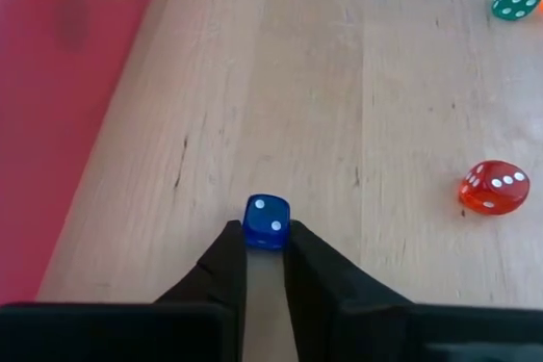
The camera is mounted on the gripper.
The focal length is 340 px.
the tiny blue cube - width:
0.5 inches
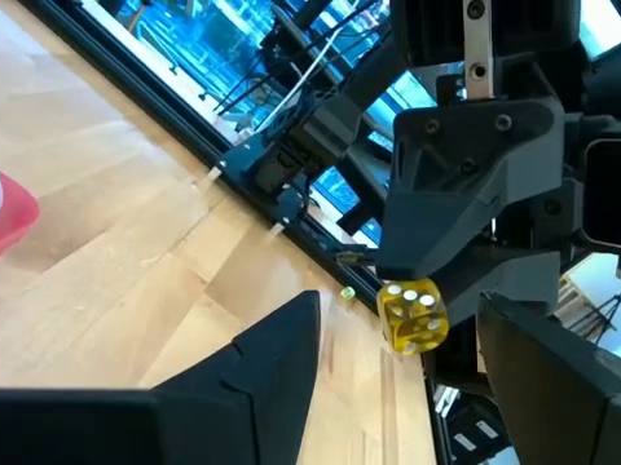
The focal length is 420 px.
the small yellow die - width:
0.7 inches
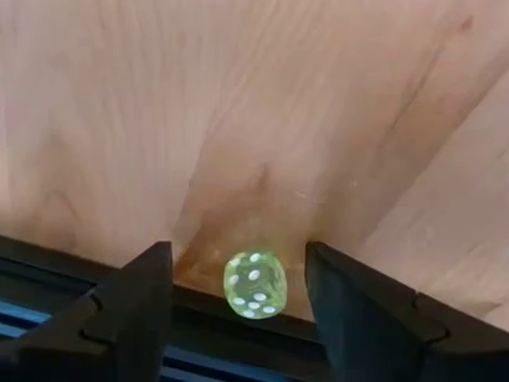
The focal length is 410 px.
the small yellow-green die - width:
0.7 inches
